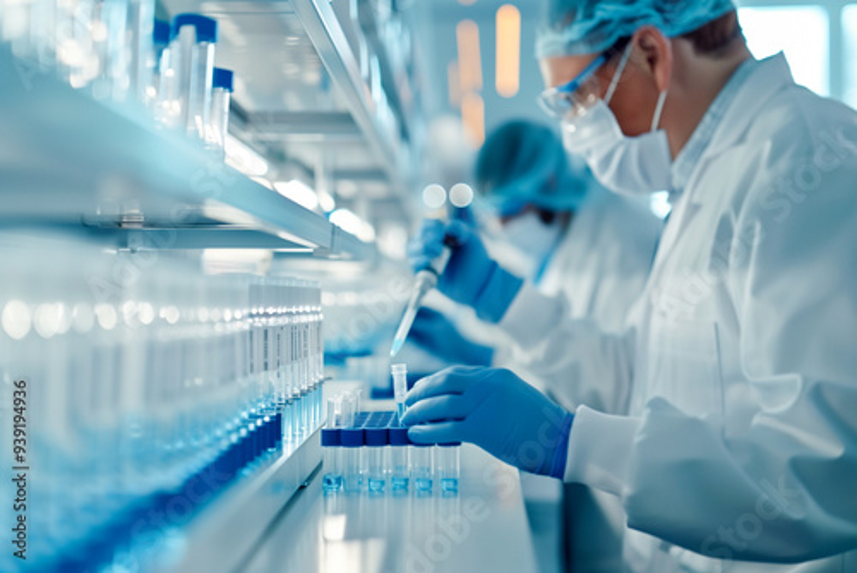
If I'm looking through this camera, how far away is the blue nitrile glove @ (491, 417)?
approx. 105.4 centimeters
What is the distance between the camera and the bottle with blue cap @ (192, 71)?
approx. 100.1 centimeters
How much is the distance from the blue nitrile glove @ (491, 417) to the blue surgical cap @ (530, 170)?
approx. 101.8 centimeters
